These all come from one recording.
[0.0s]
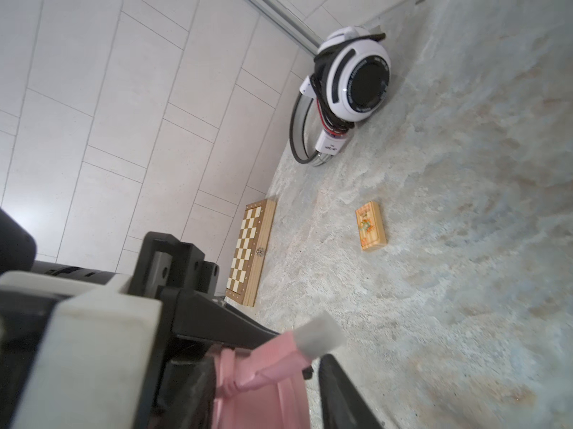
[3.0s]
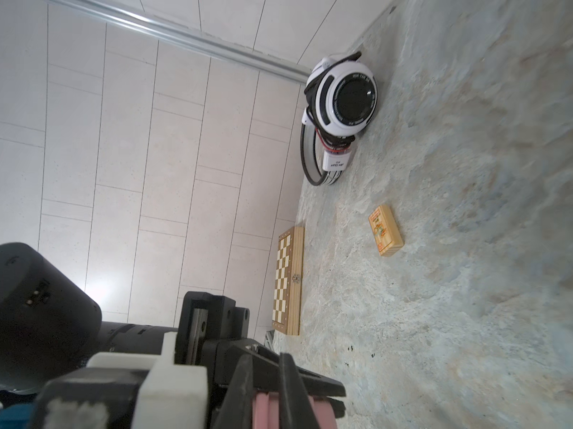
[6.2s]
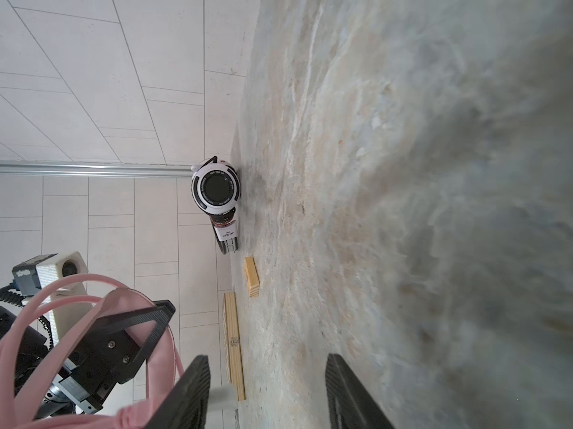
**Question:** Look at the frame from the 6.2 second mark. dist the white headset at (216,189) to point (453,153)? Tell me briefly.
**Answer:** Close to 43.8 centimeters.

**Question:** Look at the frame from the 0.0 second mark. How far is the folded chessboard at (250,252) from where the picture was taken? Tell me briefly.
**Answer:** Estimated at 56.8 centimeters.

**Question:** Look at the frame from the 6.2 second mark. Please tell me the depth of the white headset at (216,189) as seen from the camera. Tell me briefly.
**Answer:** Somewhere near 47.6 centimeters.

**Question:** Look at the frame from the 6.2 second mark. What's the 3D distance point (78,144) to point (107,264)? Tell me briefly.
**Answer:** About 33.2 centimeters.

